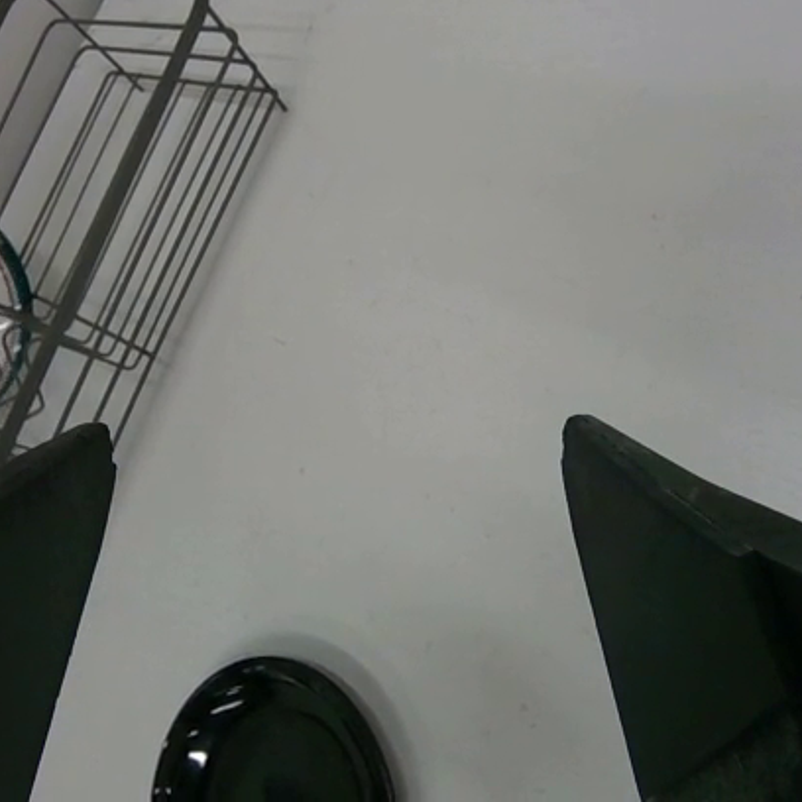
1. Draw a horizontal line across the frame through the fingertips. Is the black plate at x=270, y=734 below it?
yes
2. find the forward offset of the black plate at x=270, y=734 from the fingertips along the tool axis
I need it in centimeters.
approx. 1.4 cm
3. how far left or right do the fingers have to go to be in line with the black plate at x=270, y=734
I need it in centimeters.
left 4.1 cm
